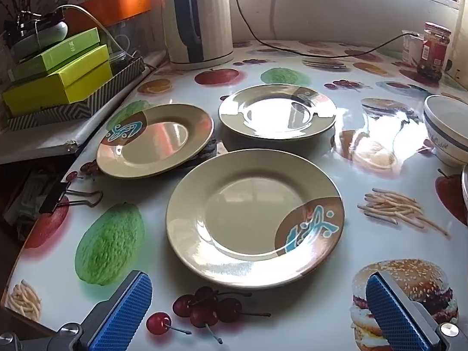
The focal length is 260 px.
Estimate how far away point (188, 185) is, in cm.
23.8
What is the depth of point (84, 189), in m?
0.264
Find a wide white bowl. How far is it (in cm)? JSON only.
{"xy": [457, 142], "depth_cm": 21.4}
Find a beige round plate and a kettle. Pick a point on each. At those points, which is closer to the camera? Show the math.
Beige round plate: at (254, 218), depth ≈ 22.2 cm
Kettle: at (206, 41), depth ≈ 45.2 cm
Depths: 22.2 < 45.2
Closer to the camera: beige round plate
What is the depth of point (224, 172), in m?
0.254
